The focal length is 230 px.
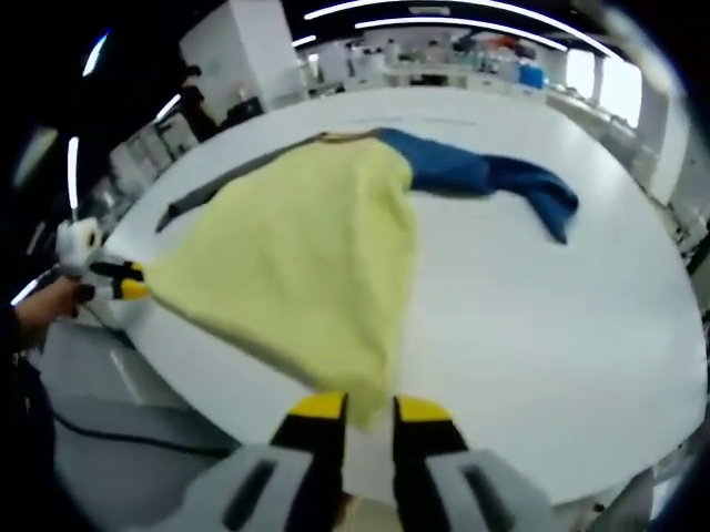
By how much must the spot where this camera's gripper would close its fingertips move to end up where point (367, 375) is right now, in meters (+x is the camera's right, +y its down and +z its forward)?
(-0.009, -0.002, 0.009)

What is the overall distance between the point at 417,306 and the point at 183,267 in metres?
0.303

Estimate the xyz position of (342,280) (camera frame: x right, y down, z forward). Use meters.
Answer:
(-0.017, -0.005, 0.182)

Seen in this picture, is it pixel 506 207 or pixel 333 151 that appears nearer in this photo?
pixel 506 207

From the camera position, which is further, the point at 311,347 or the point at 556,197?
the point at 556,197

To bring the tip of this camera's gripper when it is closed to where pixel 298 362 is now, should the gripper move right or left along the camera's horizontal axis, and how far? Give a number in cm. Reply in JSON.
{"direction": "left", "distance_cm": 5.7}

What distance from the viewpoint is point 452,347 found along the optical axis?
0.140 m

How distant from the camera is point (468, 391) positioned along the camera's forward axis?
0.401 ft

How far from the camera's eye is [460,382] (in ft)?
0.415

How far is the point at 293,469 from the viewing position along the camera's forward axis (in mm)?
50

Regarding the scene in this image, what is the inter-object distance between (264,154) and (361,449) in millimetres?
539

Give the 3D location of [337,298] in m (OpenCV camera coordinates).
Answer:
(-0.020, 0.008, 0.174)

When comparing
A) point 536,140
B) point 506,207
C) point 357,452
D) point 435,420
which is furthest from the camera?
point 536,140

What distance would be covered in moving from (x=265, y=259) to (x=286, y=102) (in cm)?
293.8

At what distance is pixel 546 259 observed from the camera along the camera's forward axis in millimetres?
160

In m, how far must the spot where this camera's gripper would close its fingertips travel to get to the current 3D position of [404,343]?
0.032

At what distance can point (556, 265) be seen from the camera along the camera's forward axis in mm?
154

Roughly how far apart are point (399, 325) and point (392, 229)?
0.086 metres

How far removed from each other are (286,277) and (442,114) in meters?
0.508

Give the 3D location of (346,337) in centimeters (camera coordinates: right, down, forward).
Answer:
(-1.2, 3.3, 15.5)

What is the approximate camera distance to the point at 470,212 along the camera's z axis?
20.6 centimetres

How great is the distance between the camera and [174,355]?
0.176m

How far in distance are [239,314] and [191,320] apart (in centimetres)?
7.4

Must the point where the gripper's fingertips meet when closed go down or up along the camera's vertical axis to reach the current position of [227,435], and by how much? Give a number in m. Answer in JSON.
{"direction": "down", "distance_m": 0.056}

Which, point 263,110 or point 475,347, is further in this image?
point 263,110

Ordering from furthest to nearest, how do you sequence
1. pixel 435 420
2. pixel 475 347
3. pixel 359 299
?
1. pixel 359 299
2. pixel 475 347
3. pixel 435 420

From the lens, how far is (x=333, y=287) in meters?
0.180
